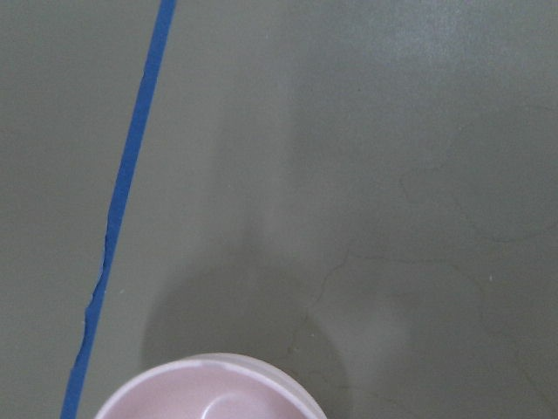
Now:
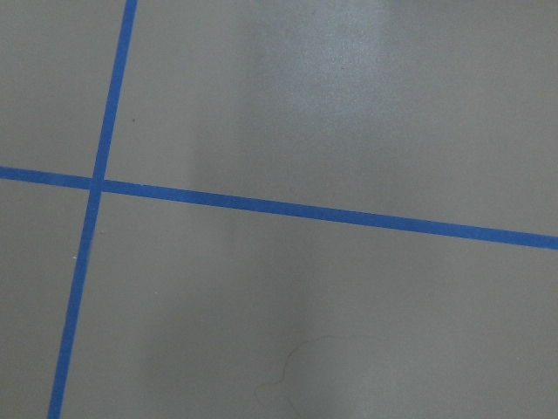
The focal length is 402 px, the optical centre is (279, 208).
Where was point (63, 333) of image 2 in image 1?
[140, 87]
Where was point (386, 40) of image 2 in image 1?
out of view
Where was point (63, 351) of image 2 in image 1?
[138, 110]
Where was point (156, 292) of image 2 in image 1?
[268, 36]
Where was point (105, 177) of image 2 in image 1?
out of view
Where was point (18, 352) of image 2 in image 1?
[83, 110]
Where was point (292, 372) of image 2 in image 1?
[461, 156]
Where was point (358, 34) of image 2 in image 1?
out of view
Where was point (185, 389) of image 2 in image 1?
[298, 170]
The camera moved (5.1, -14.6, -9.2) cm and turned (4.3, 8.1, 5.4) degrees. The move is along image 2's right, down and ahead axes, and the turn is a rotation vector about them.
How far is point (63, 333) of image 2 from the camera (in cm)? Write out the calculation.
Same point in image 1: (140, 87)
Lens distortion: small
Without the rotation = (140, 87) rotated by (-4.3, -8.1, -5.4) degrees = (66, 130)
Disparity in y = 130 - 333 = -203 px
Pixels from centre = 130 - 208 = -78 px
Depth = (focal length * move down - pixels from centre * move ahead) / disparity = (402 * (-14.6) - (-78) * (-9.2)) / (-203) = (-5869.2 - 717.6) / (-203) = -6586.8 / (-203) = 32.4 cm
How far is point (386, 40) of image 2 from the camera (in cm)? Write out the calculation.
Same point in image 1: out of view, so can't triangulate
Depth by eye ~ 33.2 cm
